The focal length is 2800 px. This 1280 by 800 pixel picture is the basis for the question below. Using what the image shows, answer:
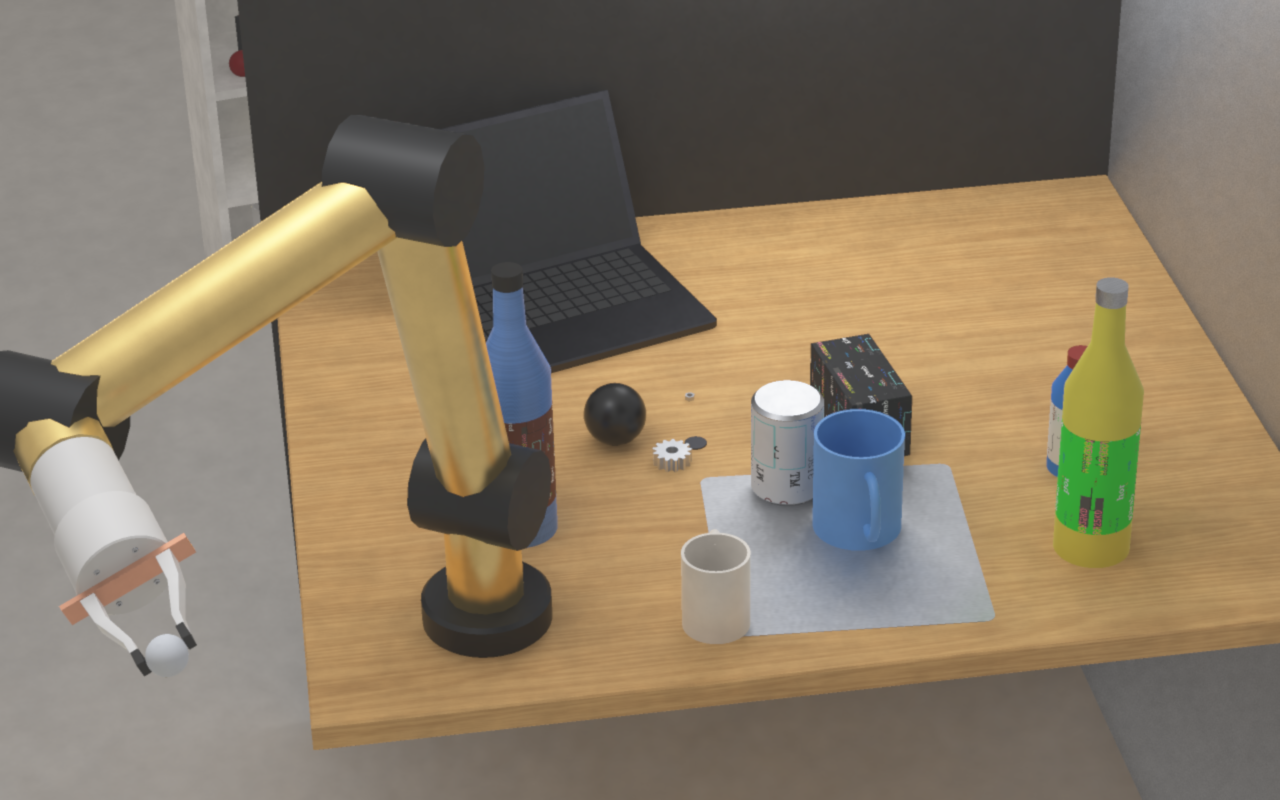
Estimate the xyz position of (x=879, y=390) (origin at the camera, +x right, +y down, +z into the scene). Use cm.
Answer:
(24.9, -1.0, 291.1)

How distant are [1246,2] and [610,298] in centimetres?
78.5

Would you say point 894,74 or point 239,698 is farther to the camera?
point 239,698

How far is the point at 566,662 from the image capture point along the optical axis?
104.59 inches

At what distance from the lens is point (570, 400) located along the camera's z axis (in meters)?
3.047

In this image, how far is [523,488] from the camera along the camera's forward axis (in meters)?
2.594

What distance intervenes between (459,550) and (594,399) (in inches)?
14.15

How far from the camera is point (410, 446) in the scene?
117.19 inches

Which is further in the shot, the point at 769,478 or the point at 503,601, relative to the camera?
the point at 769,478

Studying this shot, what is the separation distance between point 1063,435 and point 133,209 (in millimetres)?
2633

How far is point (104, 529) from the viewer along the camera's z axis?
2177mm

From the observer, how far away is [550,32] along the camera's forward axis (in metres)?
3.246

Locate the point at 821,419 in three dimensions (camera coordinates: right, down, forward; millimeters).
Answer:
(184, 20, 2833)

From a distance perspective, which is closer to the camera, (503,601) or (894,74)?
(503,601)

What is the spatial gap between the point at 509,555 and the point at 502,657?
0.332ft

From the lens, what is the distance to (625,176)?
330.3 cm

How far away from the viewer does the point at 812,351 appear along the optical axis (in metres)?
2.992
